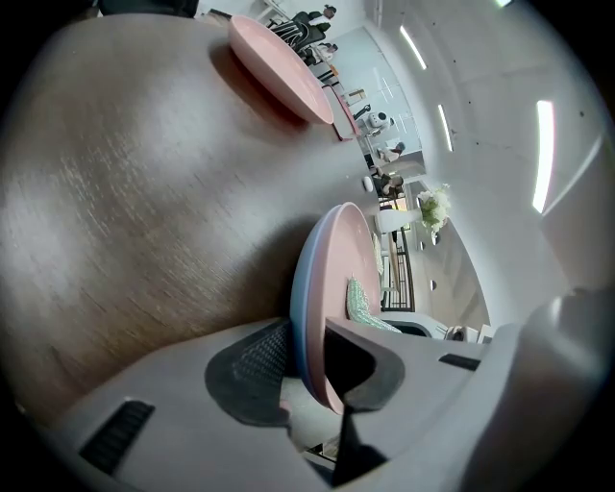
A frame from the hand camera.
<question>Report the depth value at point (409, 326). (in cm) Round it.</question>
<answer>15</answer>
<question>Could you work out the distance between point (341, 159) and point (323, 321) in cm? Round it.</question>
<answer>38</answer>
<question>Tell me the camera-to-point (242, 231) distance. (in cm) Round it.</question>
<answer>9</answer>
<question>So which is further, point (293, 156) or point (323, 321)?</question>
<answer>point (293, 156)</answer>
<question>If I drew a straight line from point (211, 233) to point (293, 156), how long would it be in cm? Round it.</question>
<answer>14</answer>
